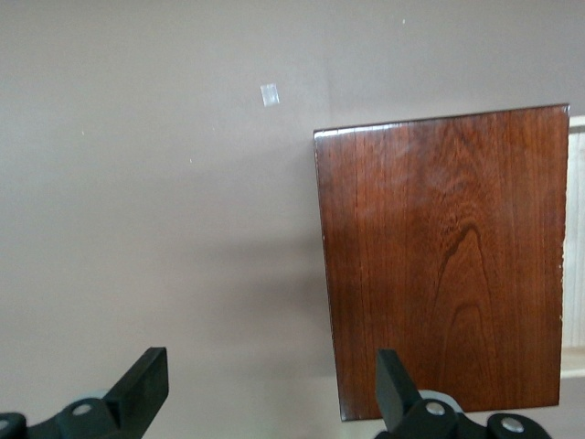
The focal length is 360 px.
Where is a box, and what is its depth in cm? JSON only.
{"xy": [439, 255], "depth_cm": 38.0}
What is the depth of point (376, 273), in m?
0.39
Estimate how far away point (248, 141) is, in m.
0.57
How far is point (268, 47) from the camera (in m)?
0.54
